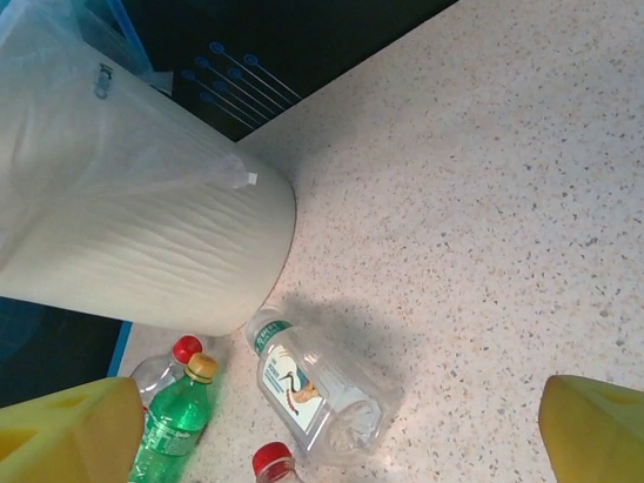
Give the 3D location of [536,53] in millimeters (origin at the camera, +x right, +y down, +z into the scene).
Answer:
(168, -147, 350)

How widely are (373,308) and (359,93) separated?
0.260 m

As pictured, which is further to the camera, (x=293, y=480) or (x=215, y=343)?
(x=215, y=343)

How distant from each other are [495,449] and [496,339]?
65 millimetres

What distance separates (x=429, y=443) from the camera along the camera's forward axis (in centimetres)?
30.1

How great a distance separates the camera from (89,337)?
2.600 ft

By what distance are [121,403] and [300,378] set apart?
0.250 metres

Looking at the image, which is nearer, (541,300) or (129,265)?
(541,300)

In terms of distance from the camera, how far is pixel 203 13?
0.516 metres

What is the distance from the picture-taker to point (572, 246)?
0.908ft

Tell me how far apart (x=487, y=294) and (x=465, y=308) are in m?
0.018

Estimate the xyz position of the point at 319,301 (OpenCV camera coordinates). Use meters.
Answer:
(-0.003, 0.056, 0.437)

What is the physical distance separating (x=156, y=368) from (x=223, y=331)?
90 mm

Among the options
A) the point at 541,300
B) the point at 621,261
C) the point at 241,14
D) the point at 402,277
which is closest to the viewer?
the point at 621,261

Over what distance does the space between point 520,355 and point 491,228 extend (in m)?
0.092

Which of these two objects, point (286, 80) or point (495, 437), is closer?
point (495, 437)

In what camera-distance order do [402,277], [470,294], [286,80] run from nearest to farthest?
[470,294]
[402,277]
[286,80]

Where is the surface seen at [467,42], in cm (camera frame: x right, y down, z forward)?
(13.4, -18.3, 41.4)

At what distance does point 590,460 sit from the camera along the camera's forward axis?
0.076 metres

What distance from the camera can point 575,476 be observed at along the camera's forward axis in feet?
0.268

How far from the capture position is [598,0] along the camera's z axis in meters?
0.325

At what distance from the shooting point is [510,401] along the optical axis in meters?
0.272

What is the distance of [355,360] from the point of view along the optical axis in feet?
1.222
